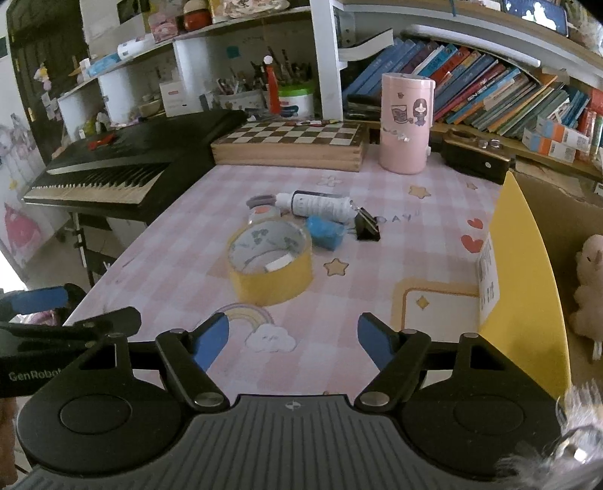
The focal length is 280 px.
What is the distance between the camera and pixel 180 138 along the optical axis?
1.842 feet

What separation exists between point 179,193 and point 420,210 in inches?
15.46

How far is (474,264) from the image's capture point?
0.27 m

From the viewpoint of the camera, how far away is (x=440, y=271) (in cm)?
26.9

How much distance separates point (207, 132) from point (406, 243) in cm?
46.4

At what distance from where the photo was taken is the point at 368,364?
208 millimetres

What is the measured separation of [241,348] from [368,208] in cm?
24.4

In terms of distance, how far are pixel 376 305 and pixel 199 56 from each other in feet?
2.67

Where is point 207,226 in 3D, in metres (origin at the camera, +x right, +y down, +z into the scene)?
(-0.114, -0.033, 0.377)

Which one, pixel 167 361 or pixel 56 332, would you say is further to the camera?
pixel 56 332

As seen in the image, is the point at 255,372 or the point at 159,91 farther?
the point at 159,91

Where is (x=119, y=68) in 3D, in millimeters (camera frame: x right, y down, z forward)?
(-627, -666, 729)

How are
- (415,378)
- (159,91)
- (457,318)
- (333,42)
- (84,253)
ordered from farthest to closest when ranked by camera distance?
(84,253) > (159,91) > (333,42) > (457,318) > (415,378)

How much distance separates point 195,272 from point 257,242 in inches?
3.18

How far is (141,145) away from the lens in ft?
1.98

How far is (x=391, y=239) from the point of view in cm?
31.5

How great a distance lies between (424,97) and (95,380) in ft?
1.51

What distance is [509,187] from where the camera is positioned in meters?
0.19

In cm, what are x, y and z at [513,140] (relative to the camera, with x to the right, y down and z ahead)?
(50.7, -25.0, 45.6)

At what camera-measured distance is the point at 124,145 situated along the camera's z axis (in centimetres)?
64.8

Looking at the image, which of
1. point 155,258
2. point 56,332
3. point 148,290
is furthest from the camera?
point 155,258

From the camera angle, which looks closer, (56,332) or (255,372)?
(56,332)

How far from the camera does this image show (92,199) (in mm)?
512
